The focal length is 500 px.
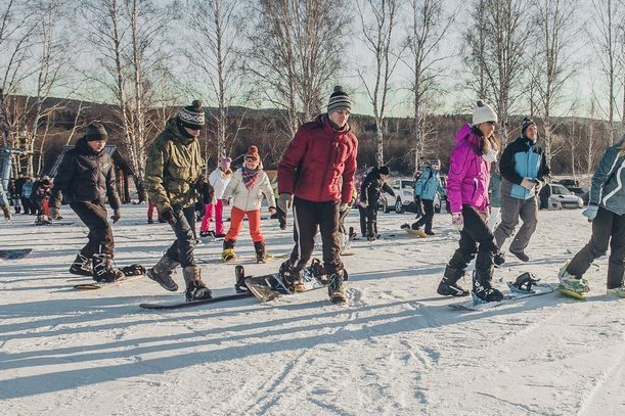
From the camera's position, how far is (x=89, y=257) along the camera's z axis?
19.8ft

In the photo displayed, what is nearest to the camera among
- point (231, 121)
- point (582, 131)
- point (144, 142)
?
point (144, 142)

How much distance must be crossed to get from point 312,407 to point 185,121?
3147 mm

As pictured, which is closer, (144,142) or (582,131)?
(144,142)

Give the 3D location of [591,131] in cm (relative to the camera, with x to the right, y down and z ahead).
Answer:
(1906, -524, 3298)

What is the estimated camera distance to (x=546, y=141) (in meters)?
23.4

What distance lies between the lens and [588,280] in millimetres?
5517

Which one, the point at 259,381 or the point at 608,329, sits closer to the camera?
the point at 259,381

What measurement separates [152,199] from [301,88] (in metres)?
17.9

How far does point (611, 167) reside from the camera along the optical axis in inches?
184

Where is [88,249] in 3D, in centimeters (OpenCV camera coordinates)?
(-258, 49, 604)

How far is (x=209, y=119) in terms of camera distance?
35.0 metres

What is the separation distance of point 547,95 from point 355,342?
78.9ft

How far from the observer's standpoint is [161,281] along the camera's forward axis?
5270mm

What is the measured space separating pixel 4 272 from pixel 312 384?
5666 mm

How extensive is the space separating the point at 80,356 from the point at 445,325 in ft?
8.81

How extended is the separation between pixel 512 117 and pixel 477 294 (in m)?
25.4

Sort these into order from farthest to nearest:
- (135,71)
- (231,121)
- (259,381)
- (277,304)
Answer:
(231,121) → (135,71) → (277,304) → (259,381)

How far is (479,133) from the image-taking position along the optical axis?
4718 mm

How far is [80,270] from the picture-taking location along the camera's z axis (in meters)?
6.04

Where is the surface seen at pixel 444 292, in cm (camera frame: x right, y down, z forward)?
(131, 84, 488)

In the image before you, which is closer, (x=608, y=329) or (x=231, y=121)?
(x=608, y=329)

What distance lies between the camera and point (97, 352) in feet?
11.8
